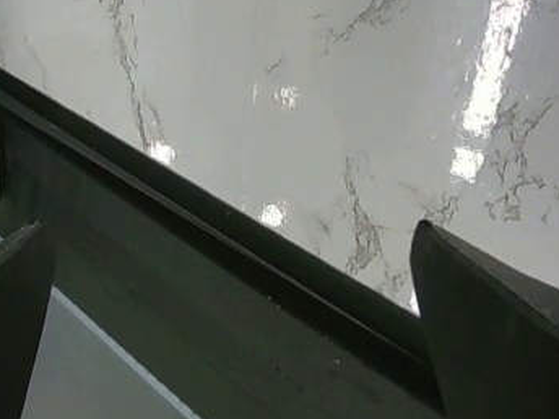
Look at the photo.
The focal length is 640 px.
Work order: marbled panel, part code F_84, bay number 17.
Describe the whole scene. A glossy white surface with grey marble-like veining fills the upper part of the view and reflects bright lights. A long dark strip runs diagonally below it, with a dark area and a patch of pale grey beyond. Two dark gripper fingers reach in from the left and right edges.
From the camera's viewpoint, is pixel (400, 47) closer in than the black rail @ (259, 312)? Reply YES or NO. YES
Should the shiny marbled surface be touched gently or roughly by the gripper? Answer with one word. Gently
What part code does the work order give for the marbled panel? F_84
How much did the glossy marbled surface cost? Can't tell from a photo.
